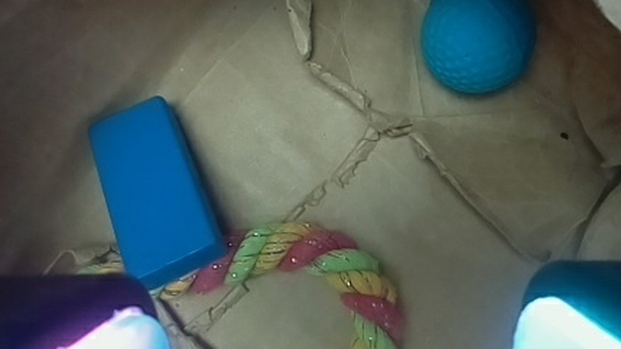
**Question:** Seen from the camera, does reaching the blue ball from its right put the hand between the flat blue block at (152,191) and the blue ball?
**Answer:** no

**Question:** For someone standing behind the camera and facing the same way, is the flat blue block at (152,191) to their left or right of the blue ball?
**Answer:** left

**Question:** If the picture were mirrored top-to-bottom, would the blue ball then sit nearer the bottom edge than the flat blue block at (152,191)?
**Answer:** yes

